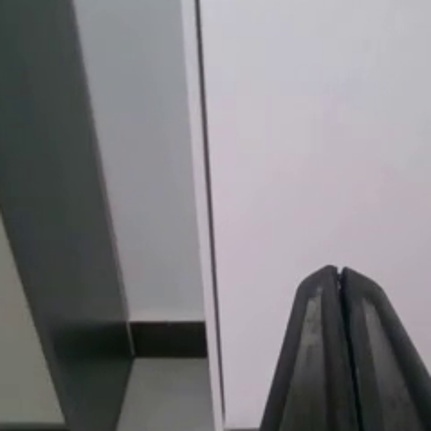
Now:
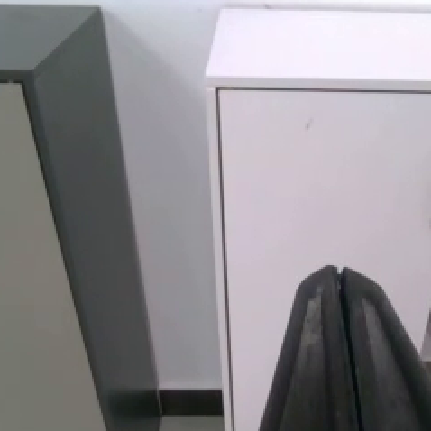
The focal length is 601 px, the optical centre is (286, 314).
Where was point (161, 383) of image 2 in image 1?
[132, 314]
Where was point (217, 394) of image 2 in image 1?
[200, 330]
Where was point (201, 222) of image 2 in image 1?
[176, 75]
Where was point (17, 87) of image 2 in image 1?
out of view
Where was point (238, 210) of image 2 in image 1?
out of view
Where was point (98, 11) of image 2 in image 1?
out of view
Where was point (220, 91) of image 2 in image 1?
out of view
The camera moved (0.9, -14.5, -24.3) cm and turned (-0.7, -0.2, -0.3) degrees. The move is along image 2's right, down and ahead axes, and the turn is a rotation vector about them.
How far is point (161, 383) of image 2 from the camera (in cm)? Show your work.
In image 1: (132, 314)
Lens distortion: small
Without the rotation = (132, 314) rotated by (0.7, 0.2, 0.3) degrees = (134, 306)
Shift in y = 306 - 383 = -77 px
Pixels from centre = 306 - 314 = -8 px
Depth = (focal length * move down - pixels from centre * move ahead) / shift = (601 * (-14.5) - (-8) * (-24.3)) / (-77) = (-8714.5 - 194.4) / (-77) = -8908.9 / (-77) = 115.7 cm
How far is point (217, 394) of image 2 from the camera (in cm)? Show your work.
In image 1: (200, 330)
Lens distortion: small
Without the rotation = (200, 330) rotated by (0.7, 0.2, 0.3) degrees = (202, 322)
Shift in y = 322 - 394 = -72 px
Pixels from centre = 322 - 314 = 8 px
Depth = (focal length * move down - pixels from centre * move ahead) / shift = (601 * (-14.5) - 8 * (-24.3)) / (-72) = (-8714.5 - (-194.4)) / (-72) = -8520.1 / (-72) = 118.3 cm
